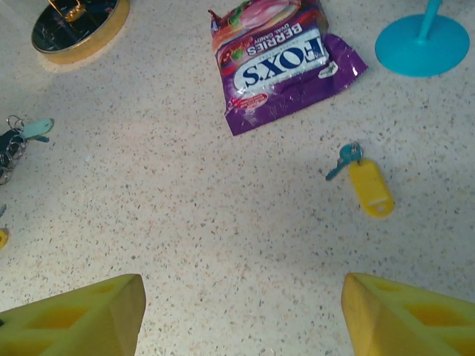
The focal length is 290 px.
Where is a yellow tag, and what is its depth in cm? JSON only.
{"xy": [376, 200], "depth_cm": 21.9}
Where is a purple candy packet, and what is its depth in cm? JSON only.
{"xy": [280, 64], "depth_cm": 26.0}
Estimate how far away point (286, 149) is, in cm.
26.1
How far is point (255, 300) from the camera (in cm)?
21.8
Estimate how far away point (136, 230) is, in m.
0.27
